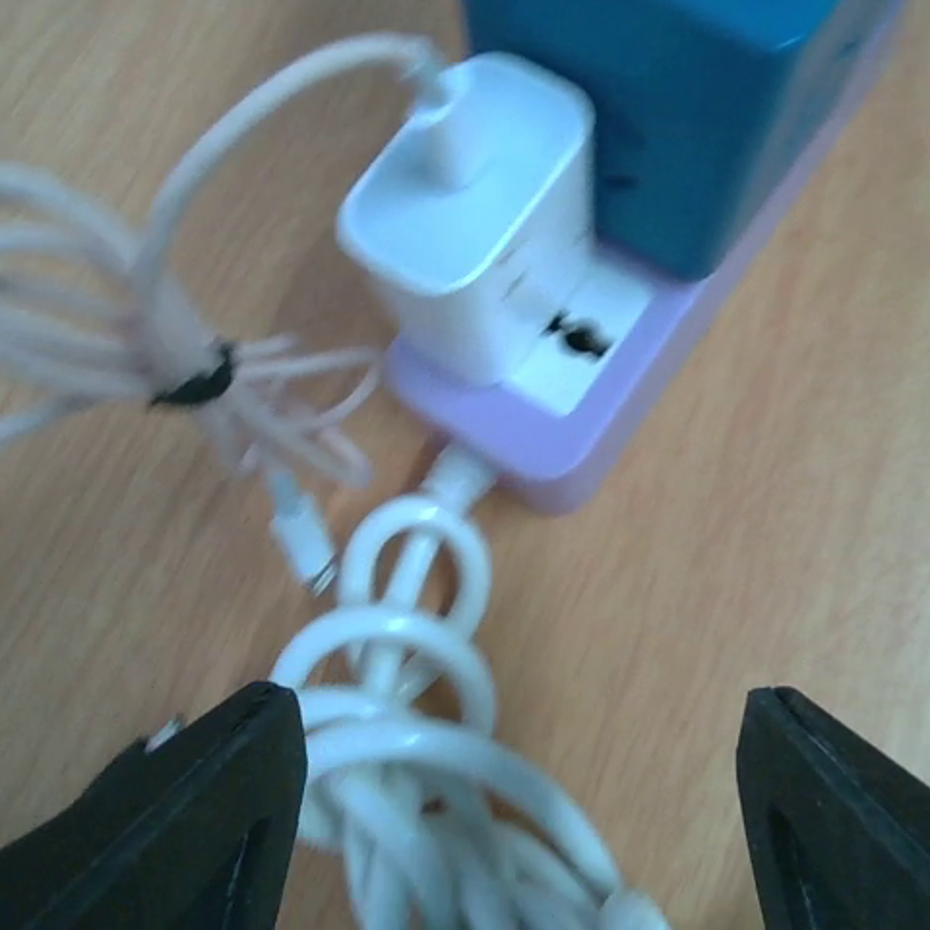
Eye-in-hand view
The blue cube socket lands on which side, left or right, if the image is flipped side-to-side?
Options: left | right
left

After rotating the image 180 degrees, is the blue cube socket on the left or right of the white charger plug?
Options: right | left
left

